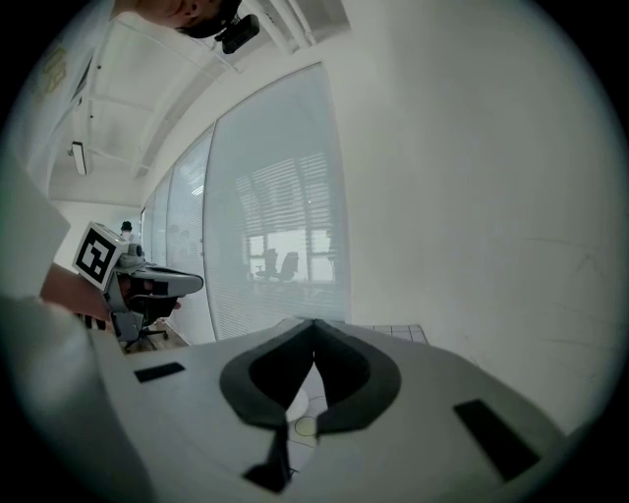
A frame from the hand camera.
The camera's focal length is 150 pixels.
### please estimate depth for the spot at (291,123)
Measure in mm. Return JSON.
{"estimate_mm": 670}

### From where the camera is, is the spot at (282,262) the more distant one compared to the spot at (423,193)? Return JSON.
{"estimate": true}

### Work out how far the spot at (377,214) is from the camera's viewpoint. Measure in mm. Return JSON.
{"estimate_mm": 523}

### Not the pixel distance, the real one: how far is the spot at (423,193) from the spot at (211,336)? Measure in mm. Return JSON.
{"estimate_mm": 1715}

